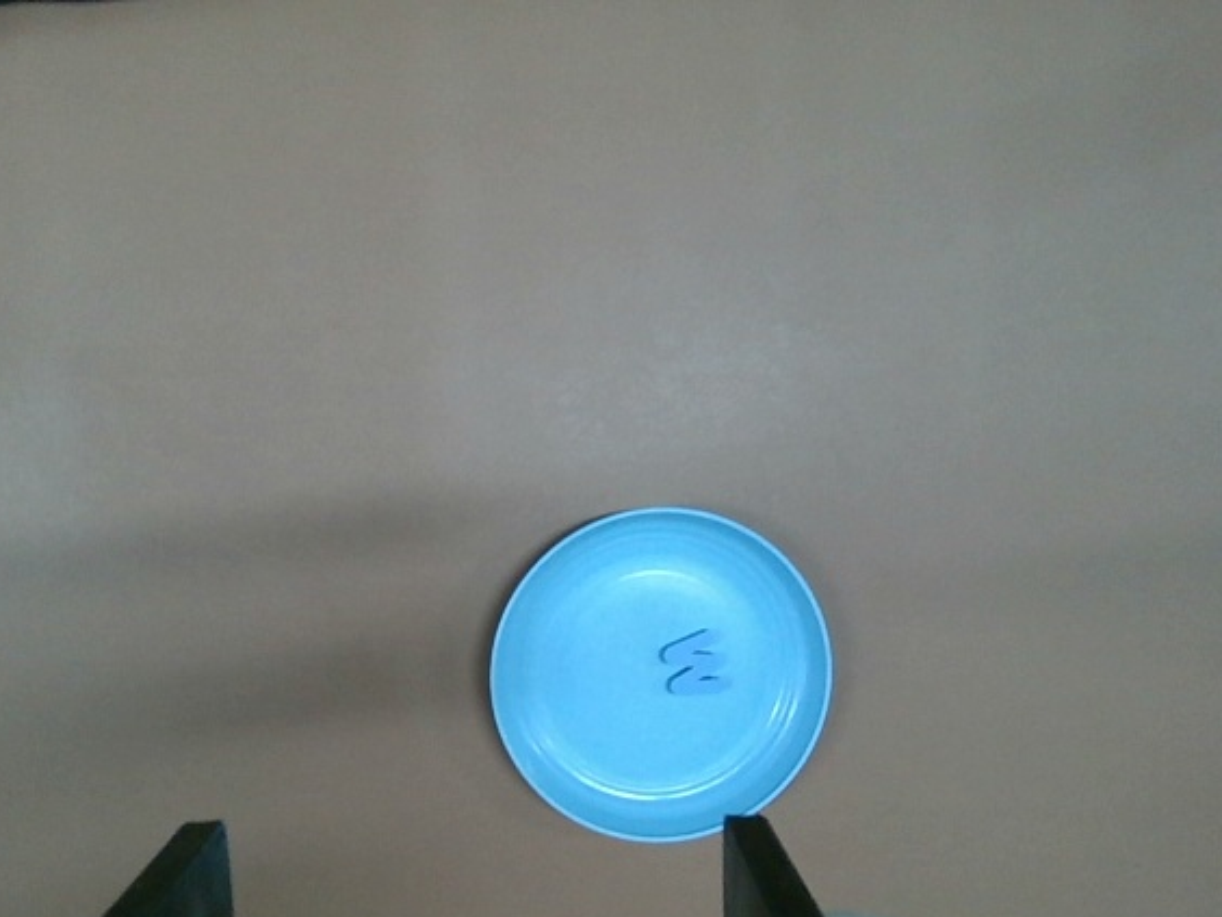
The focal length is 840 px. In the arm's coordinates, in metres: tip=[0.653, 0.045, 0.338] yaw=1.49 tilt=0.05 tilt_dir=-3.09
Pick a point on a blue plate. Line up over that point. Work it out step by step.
Blue plate: pixel (661, 660)
Where the gripper would land: (512, 591)
Offset right in the picture: about 0.088 m
Offset up in the picture: about -0.045 m
Picture right, in the arm's axes = (cos(yaw), sin(yaw)) = (cos(1.49), sin(1.49)) = (0.081, 0.997)
Picture up, in the arm's axes = (-sin(yaw), cos(yaw)) = (-0.997, 0.081)
Move = offset right * picture right + offset up * picture up = 0.088 * (0.081, 0.997) + (-0.045) * (-0.997, 0.081) = (0.052, 0.084) m
New position = tip + move = (0.653, 0.045) + (0.052, 0.084) = (0.705, 0.129) m
Length of the move = sqrt(0.052^2 + 0.084^2) = 0.099 m
Lined up before moving (within 0.02 m)? 0.099 >= 0.02, so no
